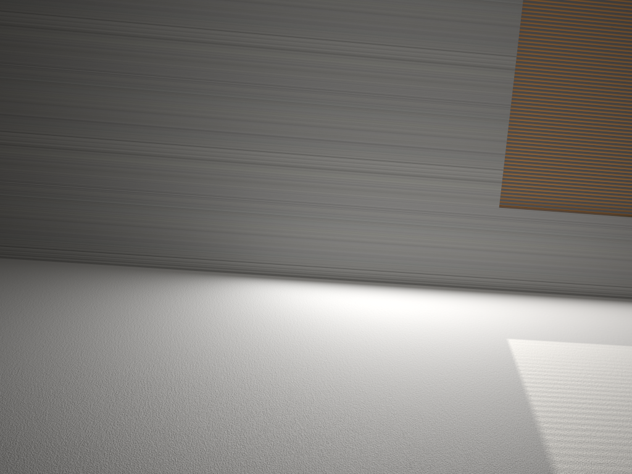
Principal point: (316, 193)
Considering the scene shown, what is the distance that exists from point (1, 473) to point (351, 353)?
5.38 feet

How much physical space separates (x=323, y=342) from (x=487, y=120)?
7.39 ft

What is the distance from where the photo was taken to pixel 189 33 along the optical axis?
4.04m

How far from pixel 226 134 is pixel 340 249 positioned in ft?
4.10

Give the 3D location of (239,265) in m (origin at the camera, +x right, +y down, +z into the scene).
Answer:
(-0.60, 0.56, 4.25)

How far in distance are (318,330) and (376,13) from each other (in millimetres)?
2373

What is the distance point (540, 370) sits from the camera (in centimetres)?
284

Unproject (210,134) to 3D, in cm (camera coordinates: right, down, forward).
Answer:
(-80, -45, 413)

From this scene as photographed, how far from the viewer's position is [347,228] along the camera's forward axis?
425cm

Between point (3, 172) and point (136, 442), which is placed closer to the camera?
point (136, 442)

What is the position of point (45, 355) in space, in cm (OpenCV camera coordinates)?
(-127, 76, 256)

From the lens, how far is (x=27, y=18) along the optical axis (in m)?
3.97

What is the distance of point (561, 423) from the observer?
90.4 inches

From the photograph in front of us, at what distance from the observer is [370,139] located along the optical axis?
4186 millimetres

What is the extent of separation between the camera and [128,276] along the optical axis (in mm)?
3954

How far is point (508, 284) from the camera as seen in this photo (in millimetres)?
4367

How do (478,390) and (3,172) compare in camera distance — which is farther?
(3,172)

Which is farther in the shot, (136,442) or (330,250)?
(330,250)

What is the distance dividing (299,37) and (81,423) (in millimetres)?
2975

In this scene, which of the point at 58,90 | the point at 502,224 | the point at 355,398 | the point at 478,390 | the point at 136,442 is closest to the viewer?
the point at 136,442

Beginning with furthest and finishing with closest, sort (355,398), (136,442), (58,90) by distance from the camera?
1. (58,90)
2. (355,398)
3. (136,442)

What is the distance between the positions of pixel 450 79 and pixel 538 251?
1.53 metres

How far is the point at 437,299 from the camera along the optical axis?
157 inches
